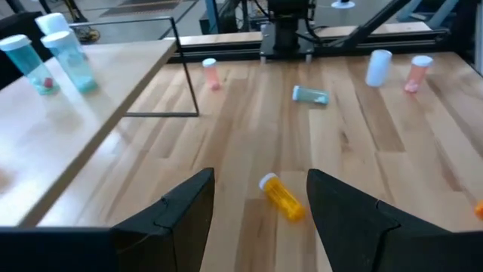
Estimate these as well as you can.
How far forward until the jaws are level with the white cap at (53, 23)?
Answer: 25.4 centimetres ahead.
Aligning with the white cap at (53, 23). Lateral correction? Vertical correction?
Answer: 26.1 centimetres to the left and 8.8 centimetres up, roughly.
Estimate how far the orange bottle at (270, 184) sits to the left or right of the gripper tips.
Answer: Looks like 2.3 centimetres to the right.
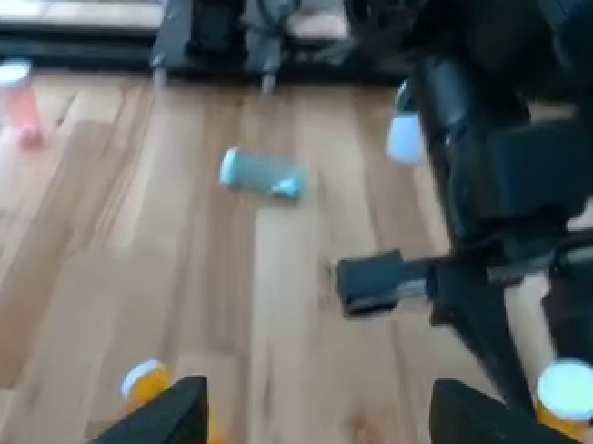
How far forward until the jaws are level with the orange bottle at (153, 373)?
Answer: 18.6 centimetres ahead.
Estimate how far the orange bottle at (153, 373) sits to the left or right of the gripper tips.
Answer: Looks like 7.6 centimetres to the left.
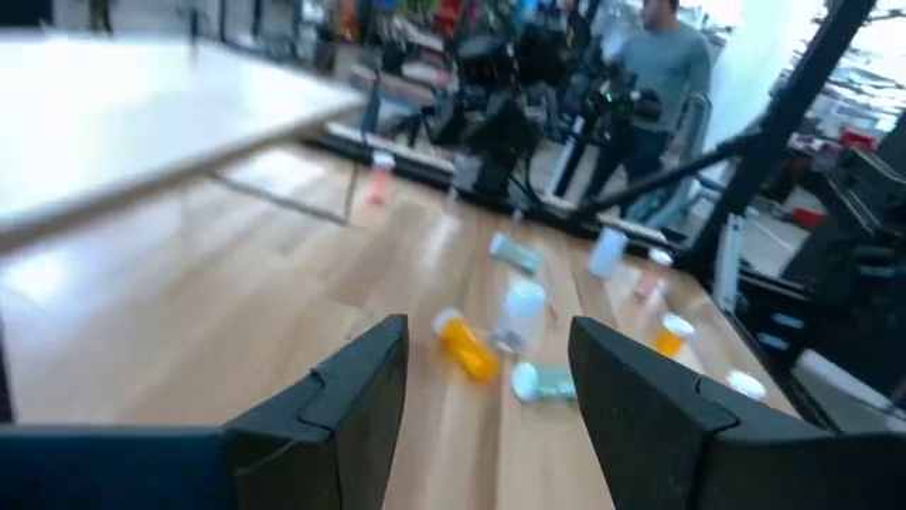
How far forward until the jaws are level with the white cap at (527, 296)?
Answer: 26.8 centimetres ahead.
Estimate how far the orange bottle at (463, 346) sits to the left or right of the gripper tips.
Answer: Looks like 0.5 centimetres to the left.
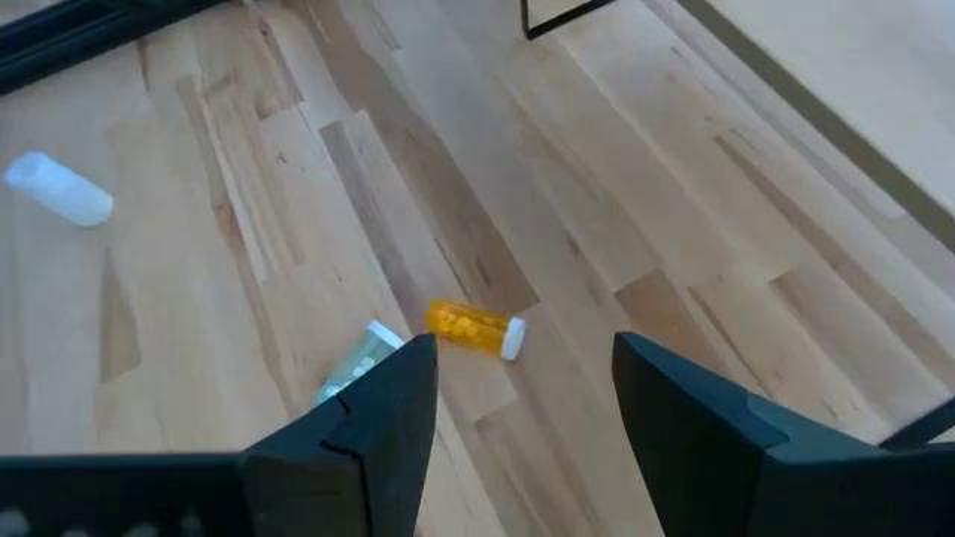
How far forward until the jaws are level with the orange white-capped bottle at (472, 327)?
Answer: 18.8 centimetres ahead.
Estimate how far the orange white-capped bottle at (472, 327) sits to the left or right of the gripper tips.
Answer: Looks like 2.0 centimetres to the left.
